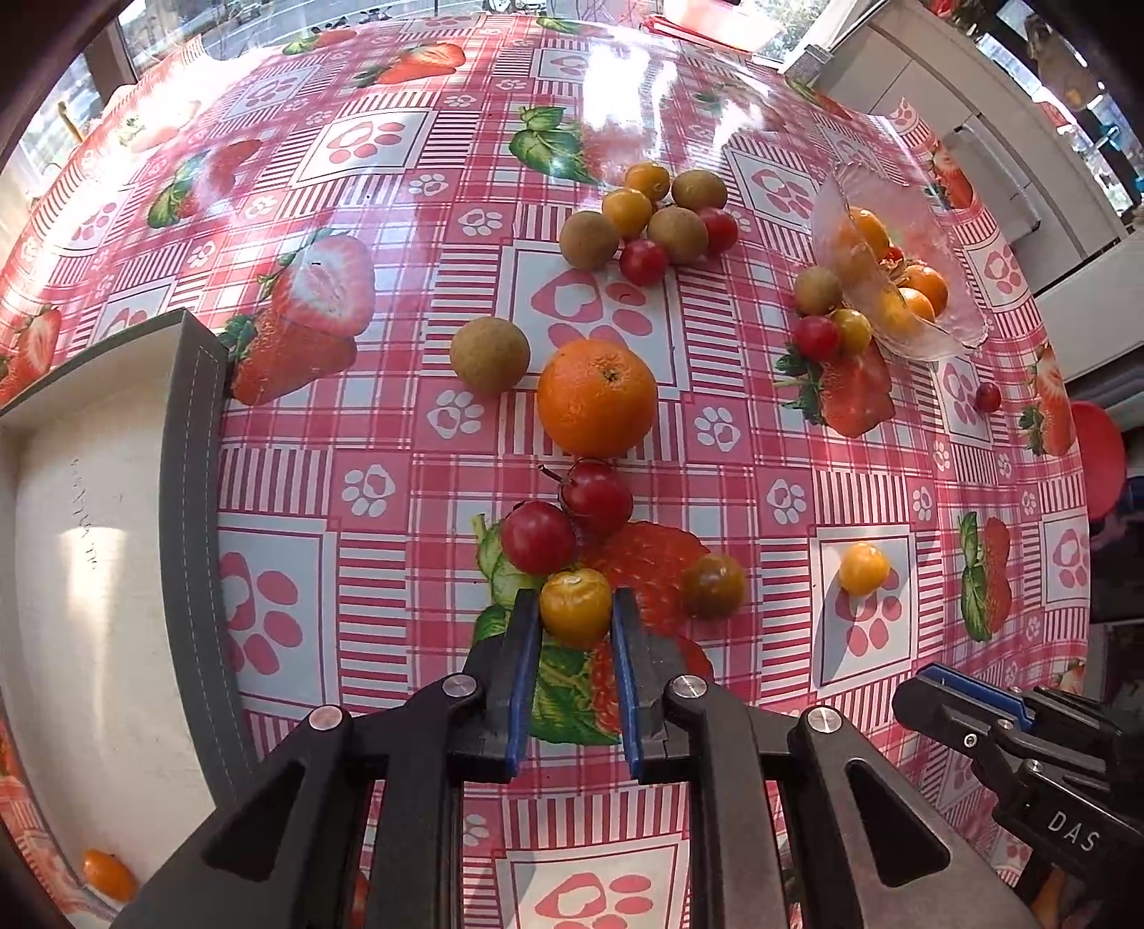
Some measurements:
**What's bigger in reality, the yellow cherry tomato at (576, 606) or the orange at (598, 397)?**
The orange.

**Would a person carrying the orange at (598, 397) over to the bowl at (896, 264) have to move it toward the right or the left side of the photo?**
Right.

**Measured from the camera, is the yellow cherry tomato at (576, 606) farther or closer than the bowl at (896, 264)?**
Closer.

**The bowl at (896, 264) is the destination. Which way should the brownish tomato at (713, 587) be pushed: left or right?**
Right.

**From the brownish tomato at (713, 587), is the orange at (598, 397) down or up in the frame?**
Up.

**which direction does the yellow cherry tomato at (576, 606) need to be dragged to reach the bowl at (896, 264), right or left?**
Right.

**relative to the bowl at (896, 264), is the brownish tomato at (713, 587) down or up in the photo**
Down.

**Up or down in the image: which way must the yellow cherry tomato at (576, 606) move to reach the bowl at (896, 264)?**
Up.

